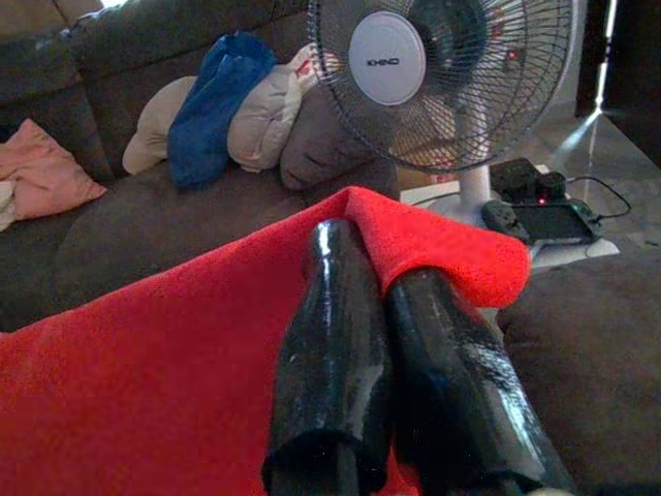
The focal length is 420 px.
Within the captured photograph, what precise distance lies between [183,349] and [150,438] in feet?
0.098

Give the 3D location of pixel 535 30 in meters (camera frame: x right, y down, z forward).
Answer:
(0.210, -0.214, 0.421)

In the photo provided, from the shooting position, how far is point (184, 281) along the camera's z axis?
0.116 meters

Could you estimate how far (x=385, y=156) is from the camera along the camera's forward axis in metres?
0.606

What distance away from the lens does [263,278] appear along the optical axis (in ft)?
0.358

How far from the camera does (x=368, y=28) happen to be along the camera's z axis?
18.07 inches

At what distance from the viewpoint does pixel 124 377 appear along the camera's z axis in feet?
0.416

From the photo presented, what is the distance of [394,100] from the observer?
1.577 ft

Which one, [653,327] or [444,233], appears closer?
[444,233]

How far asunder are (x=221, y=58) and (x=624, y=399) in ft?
3.158

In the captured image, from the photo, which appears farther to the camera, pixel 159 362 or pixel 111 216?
pixel 111 216

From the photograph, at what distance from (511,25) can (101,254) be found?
38.27 inches

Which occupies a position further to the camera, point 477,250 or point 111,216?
point 111,216

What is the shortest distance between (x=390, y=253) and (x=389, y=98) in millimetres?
446

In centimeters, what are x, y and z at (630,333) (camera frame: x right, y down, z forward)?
(23.1, 7.1, 31.6)

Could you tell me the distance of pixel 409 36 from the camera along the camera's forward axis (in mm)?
430

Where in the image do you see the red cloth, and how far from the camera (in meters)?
[156,393], 0.124 meters

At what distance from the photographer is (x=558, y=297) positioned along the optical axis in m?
0.366
